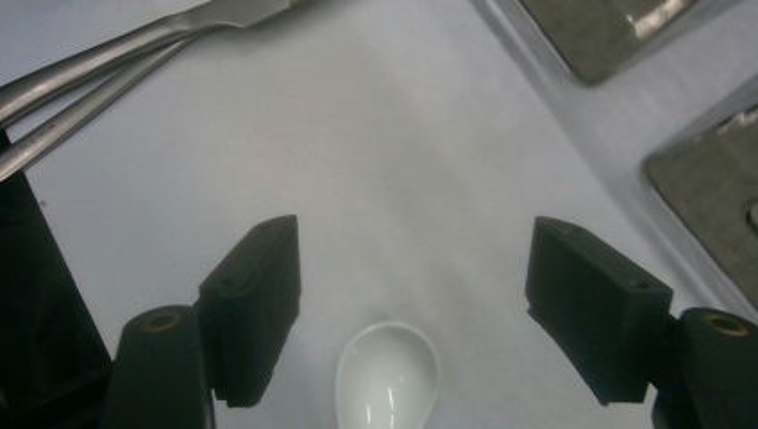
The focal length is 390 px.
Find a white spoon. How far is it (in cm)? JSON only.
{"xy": [388, 370], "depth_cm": 17.5}
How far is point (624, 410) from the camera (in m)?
0.179
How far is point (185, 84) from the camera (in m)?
0.195
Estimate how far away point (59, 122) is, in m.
0.186
